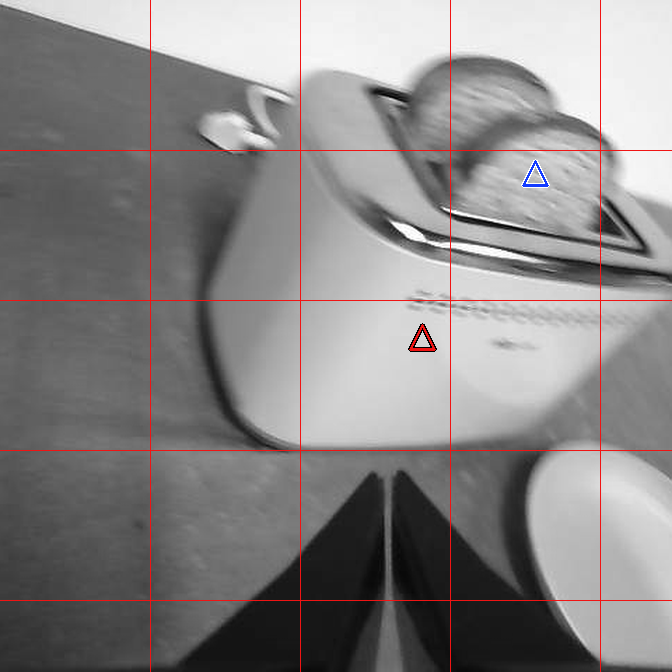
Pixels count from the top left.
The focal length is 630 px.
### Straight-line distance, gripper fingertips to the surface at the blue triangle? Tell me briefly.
About 25.4 centimetres straight-line.

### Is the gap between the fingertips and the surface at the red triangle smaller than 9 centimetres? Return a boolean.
False

